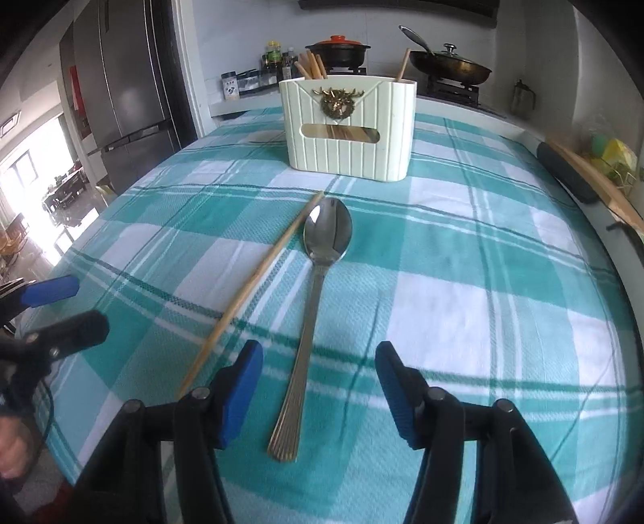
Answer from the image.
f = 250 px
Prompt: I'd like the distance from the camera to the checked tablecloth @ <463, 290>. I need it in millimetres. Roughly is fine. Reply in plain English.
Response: The checked tablecloth @ <463, 290> lies at roughly 168 mm from the camera.

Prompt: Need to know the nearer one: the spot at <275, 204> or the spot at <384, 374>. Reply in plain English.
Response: Of the spot at <275, 204> and the spot at <384, 374>, nearest the camera position is the spot at <384, 374>.

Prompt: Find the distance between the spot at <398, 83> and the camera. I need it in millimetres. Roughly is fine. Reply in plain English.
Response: The spot at <398, 83> sits 183 mm from the camera.

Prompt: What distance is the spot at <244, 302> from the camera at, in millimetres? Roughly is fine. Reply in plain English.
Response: Looking through the camera, the spot at <244, 302> is about 173 mm away.

